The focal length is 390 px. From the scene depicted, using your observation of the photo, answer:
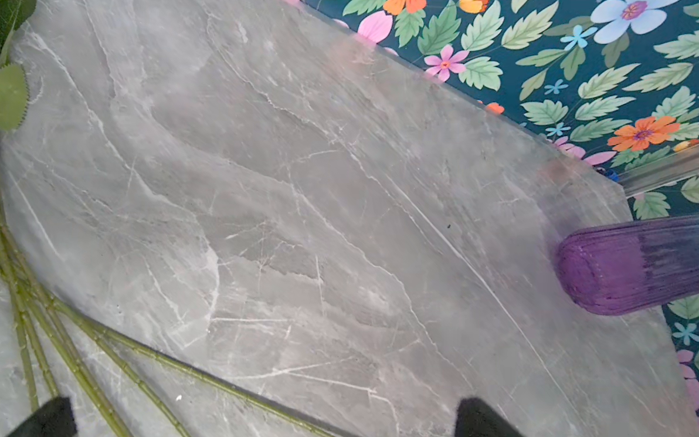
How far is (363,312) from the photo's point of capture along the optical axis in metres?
0.376

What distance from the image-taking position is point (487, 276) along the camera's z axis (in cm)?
50.7

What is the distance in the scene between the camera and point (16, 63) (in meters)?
0.242

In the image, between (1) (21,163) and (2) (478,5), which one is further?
(2) (478,5)

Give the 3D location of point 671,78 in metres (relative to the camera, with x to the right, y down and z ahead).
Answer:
(0.445, -0.189, 0.651)

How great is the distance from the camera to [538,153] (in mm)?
689

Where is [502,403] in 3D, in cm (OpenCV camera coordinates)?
(15.0, 17.6, 45.0)

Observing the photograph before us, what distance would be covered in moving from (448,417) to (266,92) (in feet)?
1.121

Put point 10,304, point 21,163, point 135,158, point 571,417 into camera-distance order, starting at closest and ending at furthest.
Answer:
point 10,304, point 21,163, point 135,158, point 571,417

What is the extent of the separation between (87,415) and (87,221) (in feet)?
0.388

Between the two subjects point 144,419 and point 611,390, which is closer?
point 144,419

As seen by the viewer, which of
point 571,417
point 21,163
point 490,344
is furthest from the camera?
point 571,417

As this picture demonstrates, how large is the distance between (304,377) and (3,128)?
0.281 m

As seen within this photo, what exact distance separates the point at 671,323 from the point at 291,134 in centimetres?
73.9

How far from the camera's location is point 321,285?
0.357 meters

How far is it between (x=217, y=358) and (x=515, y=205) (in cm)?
46.7

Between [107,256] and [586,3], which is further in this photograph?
[586,3]

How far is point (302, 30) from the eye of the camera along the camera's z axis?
0.455 metres

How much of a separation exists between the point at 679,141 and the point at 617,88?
8.01 inches

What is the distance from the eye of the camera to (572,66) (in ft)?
2.025

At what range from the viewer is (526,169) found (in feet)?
2.158

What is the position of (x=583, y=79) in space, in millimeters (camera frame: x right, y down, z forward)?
(332, -193, 642)

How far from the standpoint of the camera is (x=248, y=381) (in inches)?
11.41
